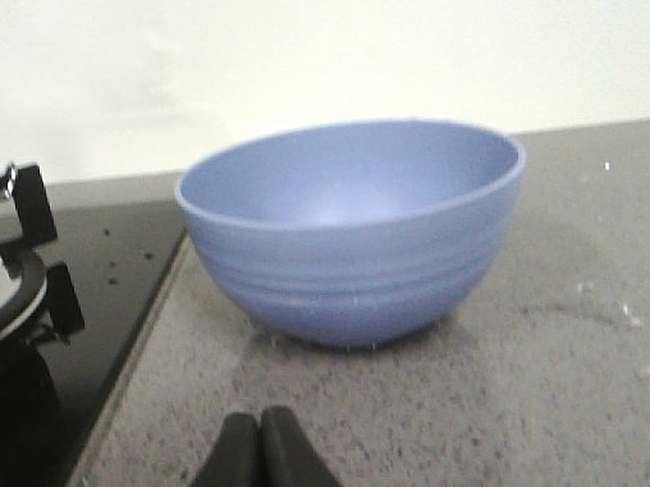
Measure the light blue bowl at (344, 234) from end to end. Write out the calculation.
Physical span ≈ 12.2 cm
Opposite edges: (197, 250), (509, 219)
Span in the image = √((509 - 197)² + (250 - 219)²) = 314 px
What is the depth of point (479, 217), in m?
0.222
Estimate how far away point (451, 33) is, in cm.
53.7
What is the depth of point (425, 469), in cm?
21.0
